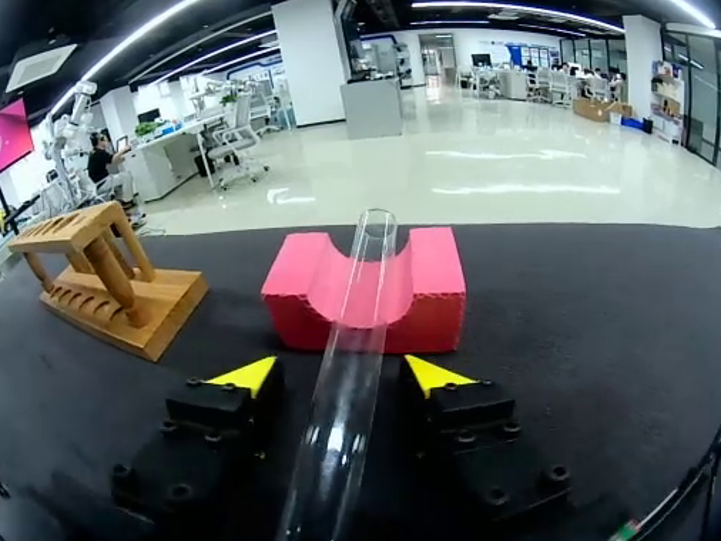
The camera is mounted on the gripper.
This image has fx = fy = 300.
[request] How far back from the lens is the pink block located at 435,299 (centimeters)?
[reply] 10.9cm
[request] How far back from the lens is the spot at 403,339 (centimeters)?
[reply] 12.4cm
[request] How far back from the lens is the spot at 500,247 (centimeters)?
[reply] 18.3cm
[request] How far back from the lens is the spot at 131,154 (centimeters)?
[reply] 261.2cm
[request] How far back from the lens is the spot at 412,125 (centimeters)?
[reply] 373.3cm
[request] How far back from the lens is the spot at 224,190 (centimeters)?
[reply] 277.5cm
